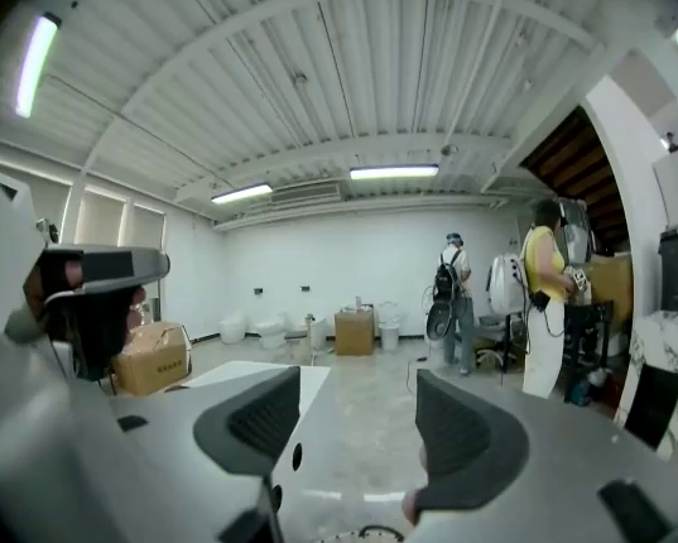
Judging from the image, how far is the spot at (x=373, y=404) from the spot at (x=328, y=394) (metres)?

0.847

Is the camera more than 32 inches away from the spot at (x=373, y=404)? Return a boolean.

True

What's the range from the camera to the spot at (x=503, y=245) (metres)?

3.207

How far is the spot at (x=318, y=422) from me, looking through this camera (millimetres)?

784

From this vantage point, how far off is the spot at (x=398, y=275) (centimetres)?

370.5

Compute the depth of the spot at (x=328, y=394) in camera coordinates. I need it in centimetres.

100.2

